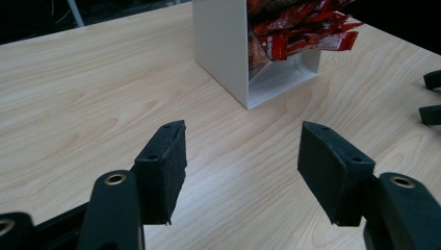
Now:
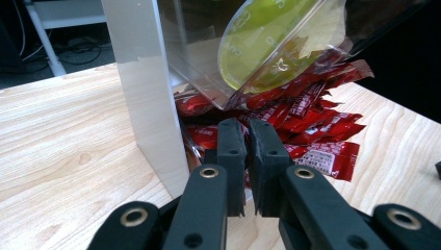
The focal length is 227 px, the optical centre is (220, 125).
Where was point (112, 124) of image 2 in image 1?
[174, 48]
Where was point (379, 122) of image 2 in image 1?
[385, 52]
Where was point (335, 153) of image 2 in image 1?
[342, 38]
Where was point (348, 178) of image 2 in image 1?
[349, 48]
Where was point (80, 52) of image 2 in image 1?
[103, 17]
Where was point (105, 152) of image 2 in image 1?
[174, 65]
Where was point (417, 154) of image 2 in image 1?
[412, 73]
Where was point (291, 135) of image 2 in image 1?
[314, 28]
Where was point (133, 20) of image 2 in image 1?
out of view
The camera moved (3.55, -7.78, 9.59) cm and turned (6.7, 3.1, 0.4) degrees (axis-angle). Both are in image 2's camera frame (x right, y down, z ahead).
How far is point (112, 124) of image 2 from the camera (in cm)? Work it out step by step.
In image 1: (174, 48)
Lens distortion: small
Without the rotation = (174, 48) rotated by (-6.7, -3.1, -0.4) degrees = (162, 76)
Parallax in x = 162 - 112 = 50 px
Pixels from centre = 162 - 220 = -58 px
Depth = (focal length × move right - pixels from centre × move ahead) / parallax = (227 × 3.55 - (-58) × 9.59) / 50 = (805.85 - (-556.22)) / 50 = 1362.07 / 50 = 27.2 cm
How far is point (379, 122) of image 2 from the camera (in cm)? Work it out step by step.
In image 1: (385, 52)
Lens distortion: small
Without the rotation = (385, 52) rotated by (-6.7, -3.1, -0.4) degrees = (362, 81)
Parallax in y = 81 - 122 = -41 px
Pixels from centre = 81 - 125 = -44 px
Depth = (focal length × move down - pixels from centre × move ahead) / parallax = (227 × (-7.78) - (-44) × 9.59) / (-41) = (-1766.06 - (-421.96)) / (-41) = -1344.1 / (-41) = 32.8 cm
